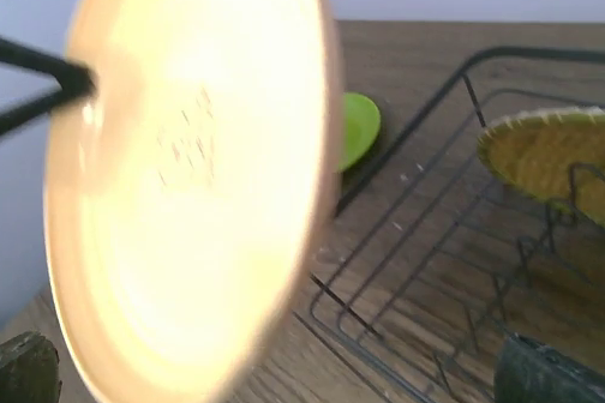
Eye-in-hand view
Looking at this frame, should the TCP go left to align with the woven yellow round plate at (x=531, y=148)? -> No
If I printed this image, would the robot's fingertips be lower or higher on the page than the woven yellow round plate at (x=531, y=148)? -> In the image, the robot's fingertips appear lower than the woven yellow round plate at (x=531, y=148).
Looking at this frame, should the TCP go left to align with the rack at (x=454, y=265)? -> No
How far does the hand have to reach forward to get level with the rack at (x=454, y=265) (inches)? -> Roughly 9.6 in.
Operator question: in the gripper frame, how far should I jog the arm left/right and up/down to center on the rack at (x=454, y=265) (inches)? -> Aligning the claw with the rack at (x=454, y=265) in the gripper frame takes 5.7 in right and 5.5 in down.
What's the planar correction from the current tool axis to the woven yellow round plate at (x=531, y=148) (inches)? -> Move the gripper 5.9 in right and 0.8 in down.
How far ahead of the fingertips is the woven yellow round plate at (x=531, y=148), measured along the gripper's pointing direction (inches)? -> Estimated 7.5 in.
